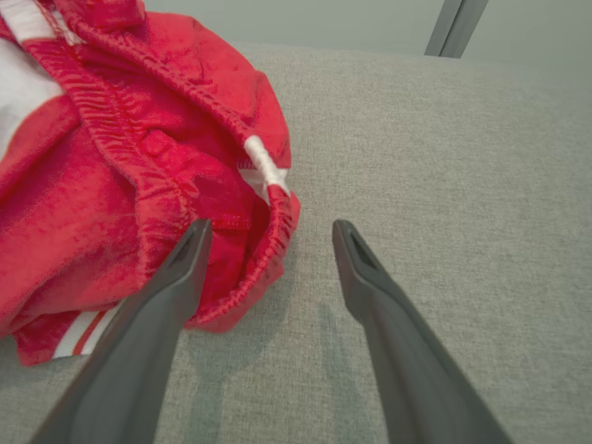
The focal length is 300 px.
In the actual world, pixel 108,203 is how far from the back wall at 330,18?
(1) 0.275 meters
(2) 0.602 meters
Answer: 2
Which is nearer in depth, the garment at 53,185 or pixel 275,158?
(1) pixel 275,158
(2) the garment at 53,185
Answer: 2
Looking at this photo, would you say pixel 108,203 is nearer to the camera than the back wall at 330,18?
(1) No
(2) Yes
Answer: 2
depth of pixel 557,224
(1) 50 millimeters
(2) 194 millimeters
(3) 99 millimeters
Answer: 2
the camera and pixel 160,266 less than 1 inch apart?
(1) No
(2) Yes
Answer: 1
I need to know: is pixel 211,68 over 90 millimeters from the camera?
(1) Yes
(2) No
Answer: 1
